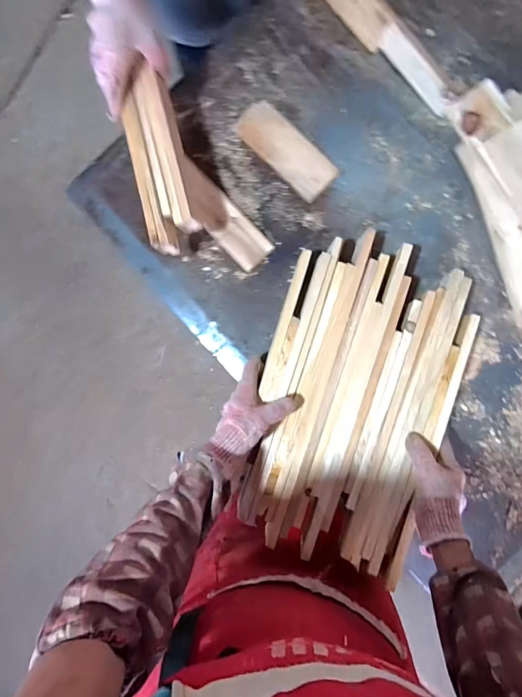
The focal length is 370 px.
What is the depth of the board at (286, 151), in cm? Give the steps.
Opposite edges: (244, 111), (325, 188)
Physical size ≈ 19.1 cm
Size in the image = √((325 − 244)² + (188 − 111)²) = 112 px
Distance = focal length × physical size / size in the image = 370 × 19.1 / 112 = 63.1 cm
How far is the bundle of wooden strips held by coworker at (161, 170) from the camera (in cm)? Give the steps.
Opposite edges: (136, 67), (180, 255)
Physical size ≈ 29.2 cm
Size in the image = √((180 − 136)² + (255 − 67)²) = 193 px
Distance = focal length × physical size / size in the image = 370 × 29.2 / 193 = 56.0 cm
